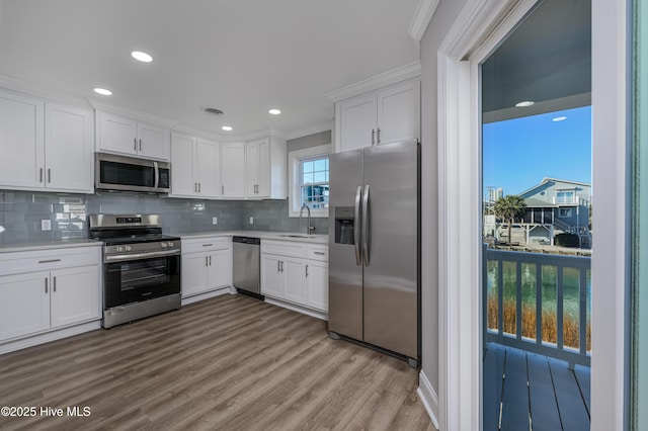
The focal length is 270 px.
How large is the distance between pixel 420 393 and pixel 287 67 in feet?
8.98

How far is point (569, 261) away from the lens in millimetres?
879

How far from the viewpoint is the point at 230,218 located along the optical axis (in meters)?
4.91

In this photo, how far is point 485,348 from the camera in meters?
1.40

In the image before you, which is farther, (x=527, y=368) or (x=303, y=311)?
(x=303, y=311)

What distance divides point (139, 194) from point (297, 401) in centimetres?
333

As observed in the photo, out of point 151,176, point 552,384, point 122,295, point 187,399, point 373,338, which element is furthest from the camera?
point 151,176

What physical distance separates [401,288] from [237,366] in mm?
1468

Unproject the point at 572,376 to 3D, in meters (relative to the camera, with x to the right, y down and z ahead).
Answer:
(0.88, 0.57, 0.94)

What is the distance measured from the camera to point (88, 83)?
2594 millimetres

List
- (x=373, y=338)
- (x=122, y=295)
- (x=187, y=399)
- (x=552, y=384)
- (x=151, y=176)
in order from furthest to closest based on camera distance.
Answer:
1. (x=151, y=176)
2. (x=122, y=295)
3. (x=373, y=338)
4. (x=187, y=399)
5. (x=552, y=384)

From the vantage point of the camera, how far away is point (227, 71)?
238 cm

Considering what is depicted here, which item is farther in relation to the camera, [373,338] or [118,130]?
[118,130]

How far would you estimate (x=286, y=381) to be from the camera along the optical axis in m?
1.95

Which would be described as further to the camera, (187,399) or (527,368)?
(187,399)

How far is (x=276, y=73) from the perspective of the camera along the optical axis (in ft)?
7.95

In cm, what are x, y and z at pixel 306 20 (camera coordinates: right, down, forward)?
(-12, -129, 176)

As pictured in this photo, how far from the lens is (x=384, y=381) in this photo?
197cm

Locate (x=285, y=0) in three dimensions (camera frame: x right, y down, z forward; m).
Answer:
(-0.23, -1.29, 1.59)

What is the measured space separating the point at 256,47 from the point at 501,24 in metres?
1.62

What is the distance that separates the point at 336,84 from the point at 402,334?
2.39m

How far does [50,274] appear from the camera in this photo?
8.33 feet

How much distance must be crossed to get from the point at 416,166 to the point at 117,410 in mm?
2598
